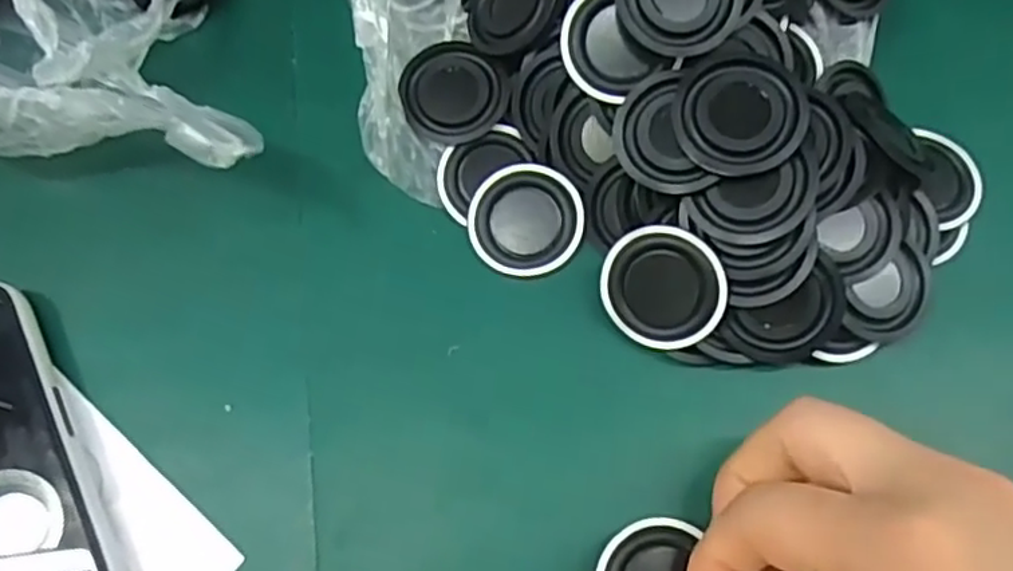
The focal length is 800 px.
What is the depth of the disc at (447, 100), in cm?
28.4
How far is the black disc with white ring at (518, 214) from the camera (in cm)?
27.4
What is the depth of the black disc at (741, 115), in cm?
24.1
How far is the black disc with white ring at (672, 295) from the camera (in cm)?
25.2
